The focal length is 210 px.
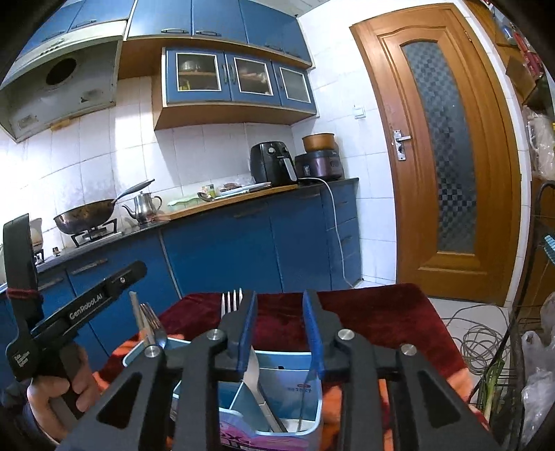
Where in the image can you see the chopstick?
(135, 314)

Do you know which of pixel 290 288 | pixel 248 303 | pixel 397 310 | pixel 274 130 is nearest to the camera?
pixel 248 303

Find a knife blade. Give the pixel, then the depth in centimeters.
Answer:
[255,375], 15.1 centimeters

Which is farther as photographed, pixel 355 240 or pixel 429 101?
pixel 355 240

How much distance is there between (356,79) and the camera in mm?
1045

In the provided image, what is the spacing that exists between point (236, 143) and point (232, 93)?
40.8cm

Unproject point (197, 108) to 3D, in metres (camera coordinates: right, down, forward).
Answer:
(-0.414, -0.677, 0.881)

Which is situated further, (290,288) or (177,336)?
(290,288)

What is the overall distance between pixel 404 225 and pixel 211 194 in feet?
3.732

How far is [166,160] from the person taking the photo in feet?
3.418

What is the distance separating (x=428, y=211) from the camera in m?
0.980

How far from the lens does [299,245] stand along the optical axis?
1.066 m

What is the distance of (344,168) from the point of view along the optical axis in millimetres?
1392

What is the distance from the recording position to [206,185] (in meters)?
1.217

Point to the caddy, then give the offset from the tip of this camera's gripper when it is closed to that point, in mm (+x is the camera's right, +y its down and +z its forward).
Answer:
[287,389], offset (8, 102, 34)

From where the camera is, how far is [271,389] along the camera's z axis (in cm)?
16.8

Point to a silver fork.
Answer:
(235, 303)

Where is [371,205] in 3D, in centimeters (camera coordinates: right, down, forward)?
(63.3, -23.7, 133.3)

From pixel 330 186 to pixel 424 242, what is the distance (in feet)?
2.186

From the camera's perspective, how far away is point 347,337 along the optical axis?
0.253ft

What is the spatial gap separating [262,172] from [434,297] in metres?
1.333
